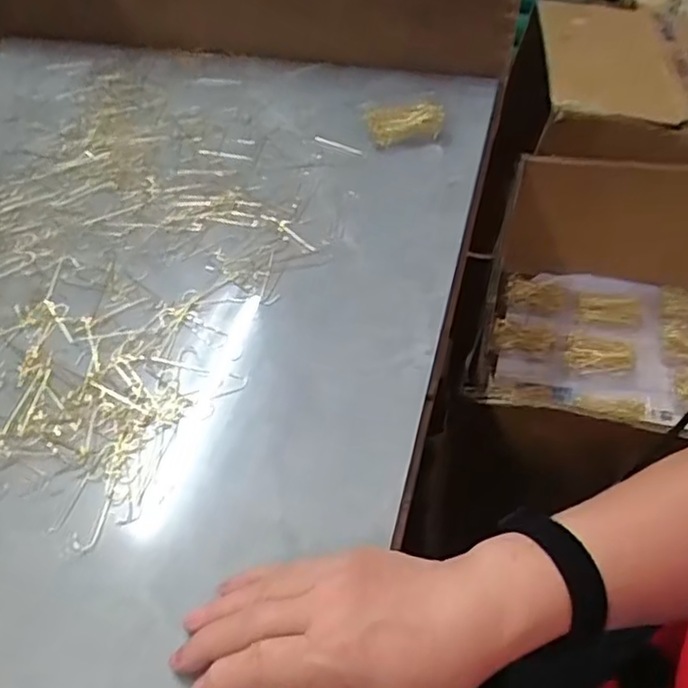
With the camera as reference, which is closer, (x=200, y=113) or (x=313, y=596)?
(x=313, y=596)

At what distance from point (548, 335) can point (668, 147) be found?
0.290m

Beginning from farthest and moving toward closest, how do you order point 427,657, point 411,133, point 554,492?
point 411,133 > point 554,492 > point 427,657

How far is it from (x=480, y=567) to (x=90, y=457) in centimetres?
24.6

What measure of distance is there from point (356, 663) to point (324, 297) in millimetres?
263

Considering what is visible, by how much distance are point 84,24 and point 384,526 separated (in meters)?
0.784

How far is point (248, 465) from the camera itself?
40.1cm

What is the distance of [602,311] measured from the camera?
0.771 metres

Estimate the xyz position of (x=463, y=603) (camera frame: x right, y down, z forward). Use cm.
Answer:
(5.6, 12.1, 30.2)

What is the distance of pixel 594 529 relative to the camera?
34.9cm

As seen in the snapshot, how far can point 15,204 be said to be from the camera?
0.584 meters

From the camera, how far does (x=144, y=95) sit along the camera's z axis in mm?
703

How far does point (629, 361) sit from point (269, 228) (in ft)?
1.409

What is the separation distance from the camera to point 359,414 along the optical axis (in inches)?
16.49

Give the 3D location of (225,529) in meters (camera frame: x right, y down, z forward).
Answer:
(-0.068, 0.107, 0.375)

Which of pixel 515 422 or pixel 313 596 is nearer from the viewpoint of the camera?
pixel 313 596

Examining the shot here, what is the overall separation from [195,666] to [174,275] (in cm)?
29.5

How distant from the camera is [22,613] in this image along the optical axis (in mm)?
346

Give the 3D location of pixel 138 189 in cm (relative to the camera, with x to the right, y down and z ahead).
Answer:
(-18.5, -13.9, 58.3)

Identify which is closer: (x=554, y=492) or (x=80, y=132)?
(x=554, y=492)

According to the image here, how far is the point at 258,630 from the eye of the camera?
1.013 ft

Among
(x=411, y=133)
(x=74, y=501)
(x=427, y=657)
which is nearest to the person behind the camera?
(x=427, y=657)

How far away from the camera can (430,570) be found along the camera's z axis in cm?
32.3
